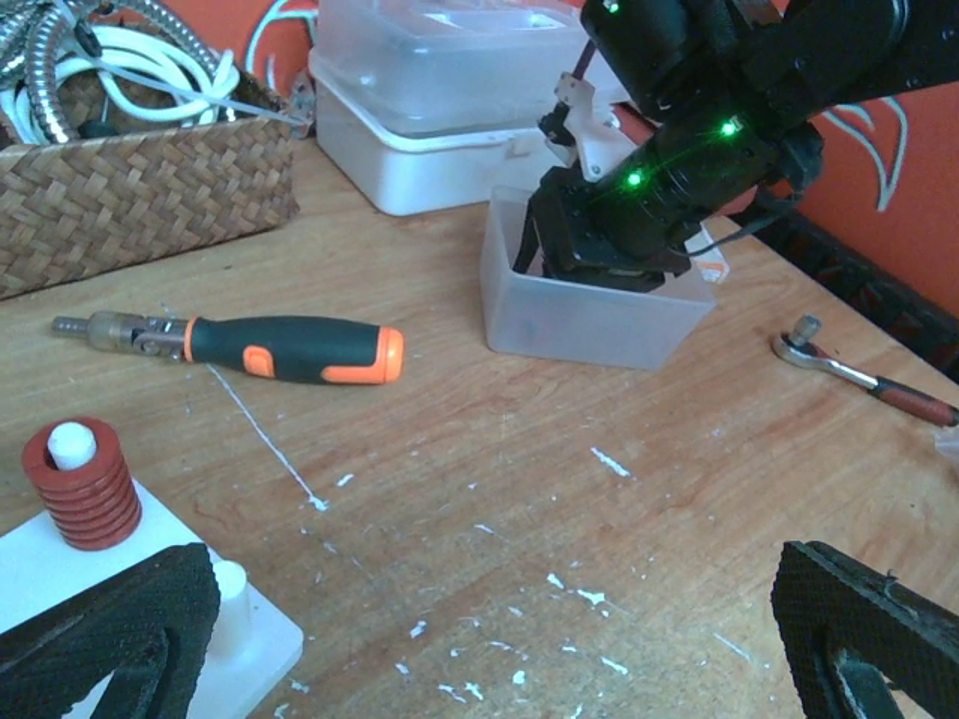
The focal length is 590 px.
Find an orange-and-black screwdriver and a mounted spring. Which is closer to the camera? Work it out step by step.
Orange-and-black screwdriver: at (292, 349), depth ≈ 32.0 cm
Mounted spring: at (78, 489), depth ≈ 20.7 cm
Compare the depths: 20.7 < 32.0
Answer: mounted spring
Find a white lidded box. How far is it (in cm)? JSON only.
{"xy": [438, 141], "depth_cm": 44.5}
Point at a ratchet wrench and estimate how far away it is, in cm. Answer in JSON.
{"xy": [862, 381], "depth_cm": 47.5}
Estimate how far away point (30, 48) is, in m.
0.305
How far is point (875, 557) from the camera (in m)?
0.357
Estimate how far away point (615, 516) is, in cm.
33.1
